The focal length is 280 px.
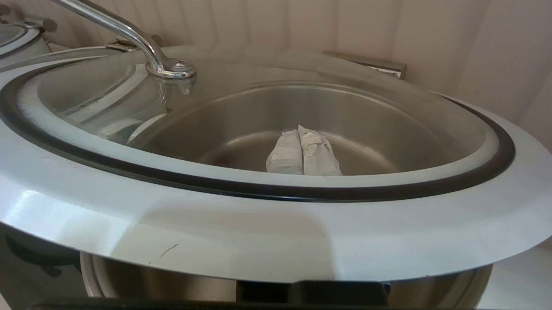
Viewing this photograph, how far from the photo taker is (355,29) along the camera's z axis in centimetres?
35.0

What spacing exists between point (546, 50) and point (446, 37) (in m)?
0.09

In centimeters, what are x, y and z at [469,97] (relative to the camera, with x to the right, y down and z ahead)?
(22.4, -6.9, 31.7)

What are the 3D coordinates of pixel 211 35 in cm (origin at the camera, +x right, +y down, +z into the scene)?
(-12.2, -22.1, 50.3)

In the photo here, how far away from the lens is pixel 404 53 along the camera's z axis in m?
0.33

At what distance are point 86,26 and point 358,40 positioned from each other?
758 mm

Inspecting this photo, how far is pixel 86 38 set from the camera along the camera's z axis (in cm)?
77.5

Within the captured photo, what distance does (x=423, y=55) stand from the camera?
0.32 meters

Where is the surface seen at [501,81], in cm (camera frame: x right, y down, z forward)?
(24.0, -8.1, 29.1)

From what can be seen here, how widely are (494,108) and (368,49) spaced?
16.2cm

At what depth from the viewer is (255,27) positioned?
43.8 cm

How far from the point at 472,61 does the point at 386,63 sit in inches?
3.53

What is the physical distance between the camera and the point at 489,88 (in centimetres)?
30.1

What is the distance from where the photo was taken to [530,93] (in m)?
0.28

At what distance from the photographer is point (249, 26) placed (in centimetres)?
44.2

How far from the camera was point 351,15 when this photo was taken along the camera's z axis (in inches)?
13.44

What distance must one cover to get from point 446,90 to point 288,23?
0.761ft
